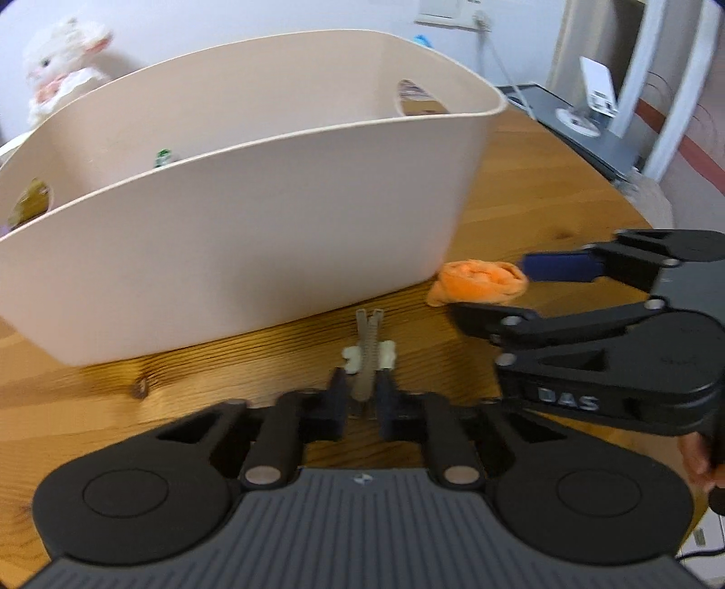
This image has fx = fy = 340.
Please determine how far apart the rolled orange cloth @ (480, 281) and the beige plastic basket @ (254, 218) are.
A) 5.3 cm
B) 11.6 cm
B)
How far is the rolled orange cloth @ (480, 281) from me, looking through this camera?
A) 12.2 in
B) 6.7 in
B)
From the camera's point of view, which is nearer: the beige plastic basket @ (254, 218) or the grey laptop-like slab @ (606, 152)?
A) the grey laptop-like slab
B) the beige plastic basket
B)
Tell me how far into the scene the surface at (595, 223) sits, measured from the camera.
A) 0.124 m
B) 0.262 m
B)
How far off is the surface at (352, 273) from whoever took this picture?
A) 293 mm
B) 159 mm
B)
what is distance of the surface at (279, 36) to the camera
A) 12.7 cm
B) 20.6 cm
B)
